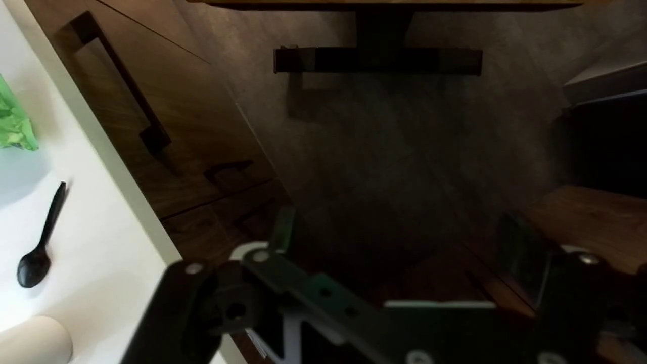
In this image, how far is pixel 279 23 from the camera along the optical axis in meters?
1.226

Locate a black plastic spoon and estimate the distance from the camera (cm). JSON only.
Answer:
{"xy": [34, 263], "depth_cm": 43.3}

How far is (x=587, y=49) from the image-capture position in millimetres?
1159

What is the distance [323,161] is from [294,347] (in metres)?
1.169

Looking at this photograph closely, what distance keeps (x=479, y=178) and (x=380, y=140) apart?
0.350 m

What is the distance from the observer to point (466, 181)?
1234 mm

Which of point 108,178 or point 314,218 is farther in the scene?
point 314,218

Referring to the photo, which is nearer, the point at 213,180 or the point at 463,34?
the point at 213,180

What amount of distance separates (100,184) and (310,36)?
3.130ft

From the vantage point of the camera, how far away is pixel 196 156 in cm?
69.0

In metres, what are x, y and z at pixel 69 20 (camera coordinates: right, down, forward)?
(-0.364, -0.232, 0.528)

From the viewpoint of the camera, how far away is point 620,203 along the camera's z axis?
0.929 m

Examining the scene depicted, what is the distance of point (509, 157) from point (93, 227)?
1.178 meters

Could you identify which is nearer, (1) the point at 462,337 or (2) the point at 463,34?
(1) the point at 462,337

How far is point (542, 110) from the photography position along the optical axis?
3.900ft

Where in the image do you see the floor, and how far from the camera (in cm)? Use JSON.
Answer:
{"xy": [394, 166], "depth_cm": 124.9}

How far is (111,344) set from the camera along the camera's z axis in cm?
44.7

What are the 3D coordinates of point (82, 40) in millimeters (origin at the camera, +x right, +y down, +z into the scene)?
(-348, -204, 531)

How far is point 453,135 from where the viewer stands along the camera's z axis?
1.222 metres
